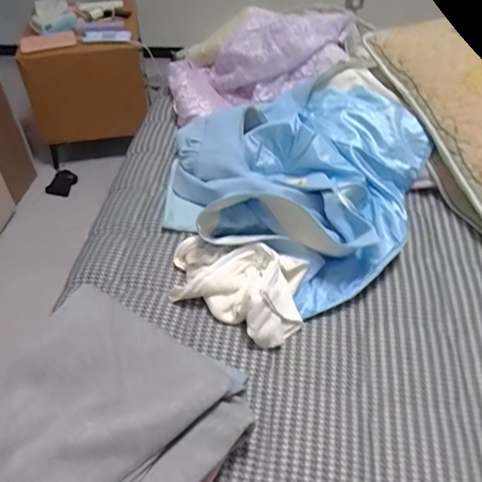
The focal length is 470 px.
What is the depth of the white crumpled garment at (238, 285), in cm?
70.5
